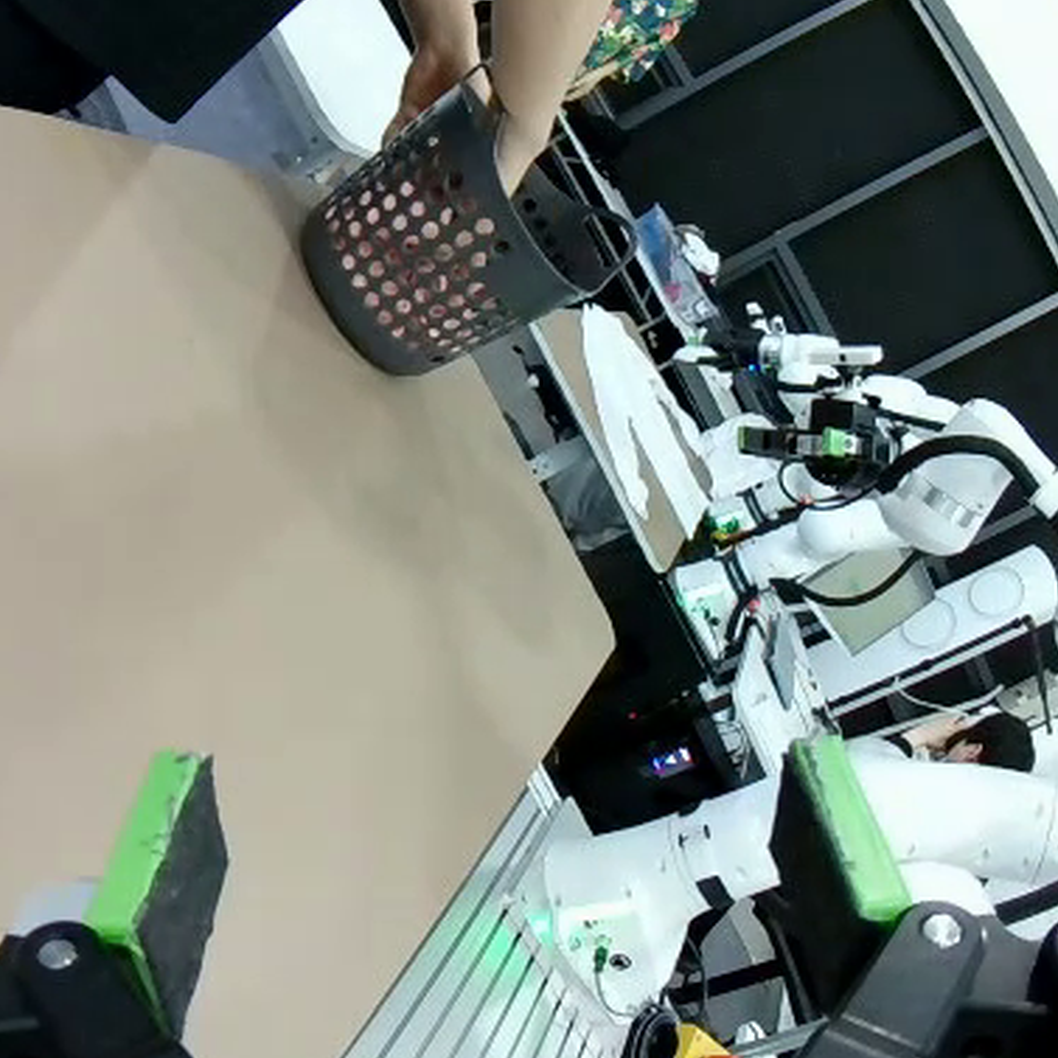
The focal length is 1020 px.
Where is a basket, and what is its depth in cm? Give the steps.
Pixel: (427, 251)
Opposite edges: (379, 152), (523, 325)
Apparent size = √((523 − 379)² + (325 − 152)²) = 225 px
Physical size ≈ 19.7 cm
Distance = focal length × physical size / apparent size = 1020 × 19.7 / 225 = 89.3 cm
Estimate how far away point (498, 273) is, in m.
0.833
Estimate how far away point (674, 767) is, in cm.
293.1
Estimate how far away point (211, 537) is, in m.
0.593
